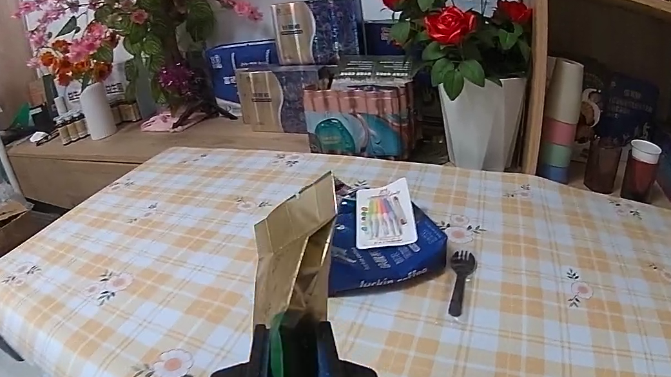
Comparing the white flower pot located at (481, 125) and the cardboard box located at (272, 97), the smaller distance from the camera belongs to the white flower pot.
